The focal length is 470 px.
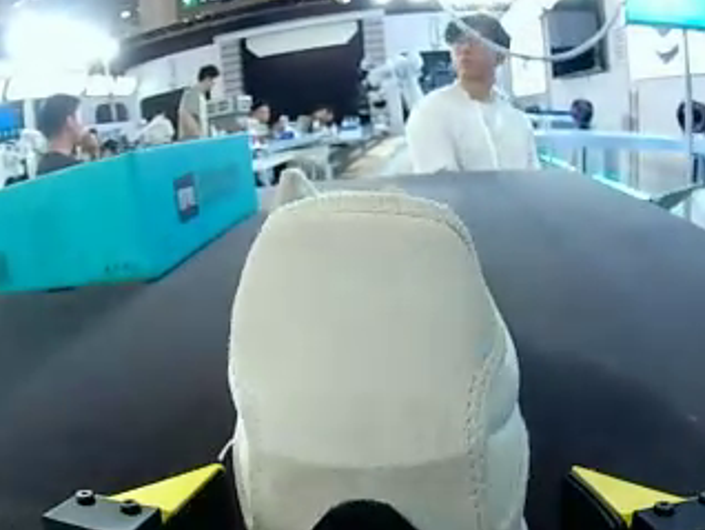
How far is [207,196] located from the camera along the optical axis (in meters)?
0.615

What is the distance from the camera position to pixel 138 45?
230.06 inches

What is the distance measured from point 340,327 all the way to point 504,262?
35.7 centimetres

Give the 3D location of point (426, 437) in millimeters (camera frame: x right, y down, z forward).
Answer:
(13, 32, 81)

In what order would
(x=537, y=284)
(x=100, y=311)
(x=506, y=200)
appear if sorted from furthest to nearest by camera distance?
(x=506, y=200) > (x=100, y=311) > (x=537, y=284)

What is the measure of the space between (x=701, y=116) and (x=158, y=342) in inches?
155.14

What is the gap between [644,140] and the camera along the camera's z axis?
179.4 cm

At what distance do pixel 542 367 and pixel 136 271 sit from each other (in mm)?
420

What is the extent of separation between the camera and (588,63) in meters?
4.572

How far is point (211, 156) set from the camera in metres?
0.632

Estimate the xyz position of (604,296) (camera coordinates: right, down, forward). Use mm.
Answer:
(189, 22, 318)

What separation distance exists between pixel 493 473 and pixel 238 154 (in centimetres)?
71.6

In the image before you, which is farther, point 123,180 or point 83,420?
point 123,180

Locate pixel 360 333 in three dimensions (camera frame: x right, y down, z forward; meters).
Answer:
(0.001, 0.012, 0.084)

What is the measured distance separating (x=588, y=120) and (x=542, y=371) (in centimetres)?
480.7

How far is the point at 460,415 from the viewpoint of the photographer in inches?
3.21

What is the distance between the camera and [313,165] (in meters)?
2.670

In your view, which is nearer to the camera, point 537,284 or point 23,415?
point 23,415

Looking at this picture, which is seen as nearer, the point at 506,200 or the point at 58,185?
the point at 58,185

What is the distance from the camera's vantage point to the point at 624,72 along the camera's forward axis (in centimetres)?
403.2

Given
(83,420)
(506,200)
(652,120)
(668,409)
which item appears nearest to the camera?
(668,409)

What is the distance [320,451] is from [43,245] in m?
0.548

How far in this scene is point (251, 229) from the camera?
66.4 centimetres
